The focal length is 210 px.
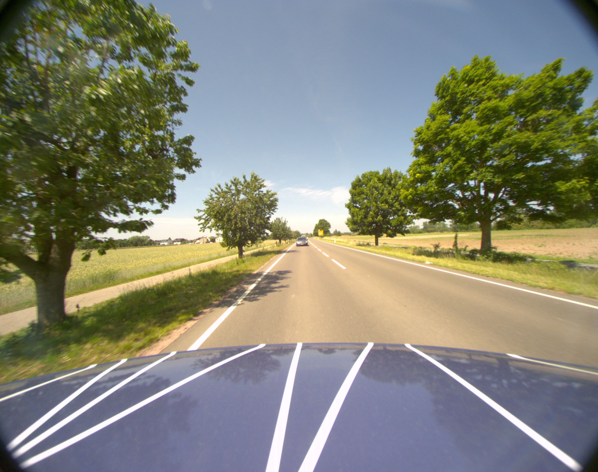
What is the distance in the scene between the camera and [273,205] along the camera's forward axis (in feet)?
64.2

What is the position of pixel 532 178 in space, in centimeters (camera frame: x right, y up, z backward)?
(836, 214, -756)

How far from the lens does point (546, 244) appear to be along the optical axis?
24.6 meters

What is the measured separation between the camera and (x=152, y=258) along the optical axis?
2280cm

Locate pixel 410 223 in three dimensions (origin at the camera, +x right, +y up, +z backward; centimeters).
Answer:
(1217, 166, -2325)

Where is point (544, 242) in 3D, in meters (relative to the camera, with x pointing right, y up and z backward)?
(31.81, -0.56, -27.33)

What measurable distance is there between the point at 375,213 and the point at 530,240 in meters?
27.4

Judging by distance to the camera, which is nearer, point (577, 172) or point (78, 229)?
point (78, 229)

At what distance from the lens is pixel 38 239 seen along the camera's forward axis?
12.9 feet

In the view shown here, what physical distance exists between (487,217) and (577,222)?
287cm

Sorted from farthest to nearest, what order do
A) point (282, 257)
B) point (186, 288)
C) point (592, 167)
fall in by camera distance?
point (282, 257) → point (592, 167) → point (186, 288)

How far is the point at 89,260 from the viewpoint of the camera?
22.0ft

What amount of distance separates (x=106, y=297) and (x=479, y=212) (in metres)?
18.5

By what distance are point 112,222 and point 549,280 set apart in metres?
12.6

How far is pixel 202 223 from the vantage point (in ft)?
61.5

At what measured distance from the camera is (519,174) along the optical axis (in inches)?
312

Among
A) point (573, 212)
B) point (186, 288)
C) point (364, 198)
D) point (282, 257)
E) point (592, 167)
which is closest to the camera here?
point (186, 288)

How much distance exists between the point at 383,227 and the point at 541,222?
45.5 feet

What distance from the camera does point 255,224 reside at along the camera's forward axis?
20.2 metres

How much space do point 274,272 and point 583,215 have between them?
1328cm

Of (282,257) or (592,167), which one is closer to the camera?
(592,167)

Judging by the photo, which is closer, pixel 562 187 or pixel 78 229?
pixel 78 229

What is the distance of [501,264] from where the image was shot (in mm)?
9899
